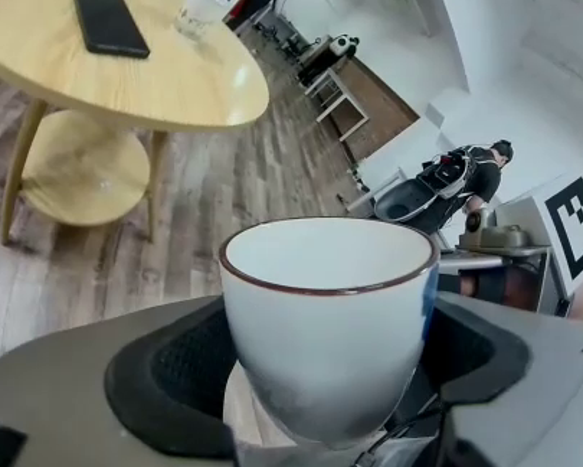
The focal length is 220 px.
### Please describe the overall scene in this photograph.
A white cup with a brown rim is positioned between the dark jaws of a gripper in the foreground. To the left stands a round, light-coloured table with a lower shelf, holding a black phone and a clear glass. In the background, a person in dark clothing wearing a backpack-like device leans over some equipment in a white-walled room with a wood-look floor.

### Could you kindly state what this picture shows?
The picture shows a gripper's view of a white cup in a tilted indoor room, with a two-tiered table on the left and a person in the background.

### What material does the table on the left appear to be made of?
Light-coloured wood

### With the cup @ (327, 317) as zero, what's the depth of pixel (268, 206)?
Something like 141 cm.

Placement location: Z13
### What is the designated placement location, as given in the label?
The designated placement location is Z13.

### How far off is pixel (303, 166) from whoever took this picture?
Pixel (303, 166) sits about 215 cm away.

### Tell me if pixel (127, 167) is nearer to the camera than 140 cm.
Yep.

